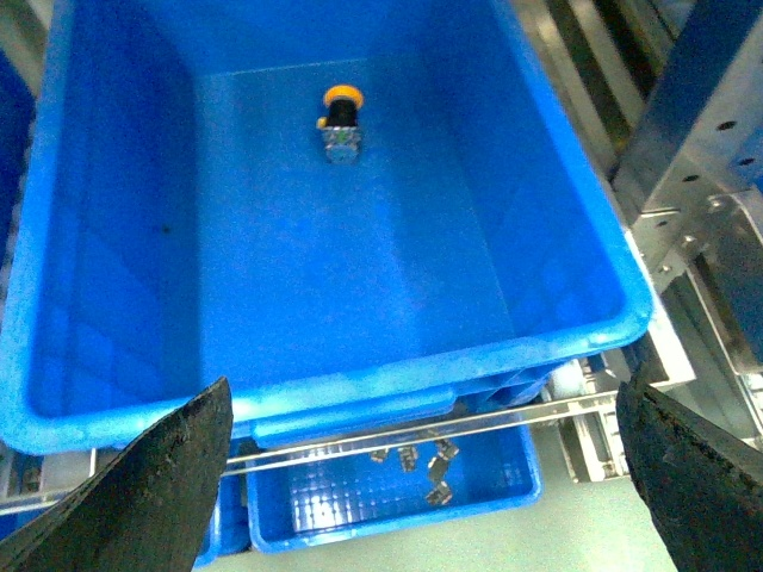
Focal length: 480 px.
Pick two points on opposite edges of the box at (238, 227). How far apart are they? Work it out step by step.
Physical span ~ 34.4 cm
Opposite edges: (19, 227), (620, 227)
Apparent span = 620 - 19 = 601 px
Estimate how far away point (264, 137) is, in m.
0.51
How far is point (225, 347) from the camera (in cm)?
40.4
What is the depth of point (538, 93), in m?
0.34
